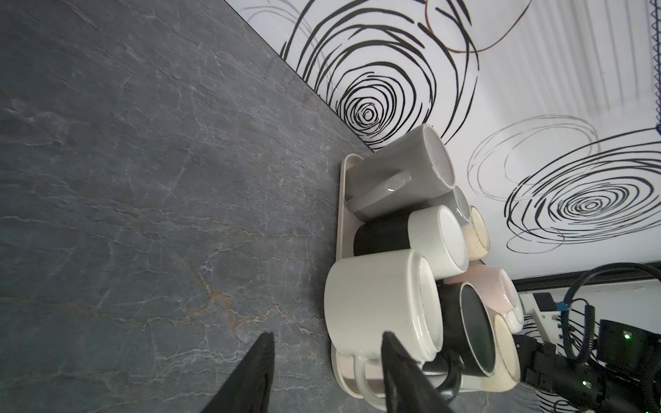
1. Give me the fingertip distance to the white mug at (379, 293).
9.1 cm
2. Robot, how far forward along the tool axis is the handle at (359, 202) from your fingertips?
18.8 cm
3. Do we move right or left to line up with the handle at (359, 202)?
Right
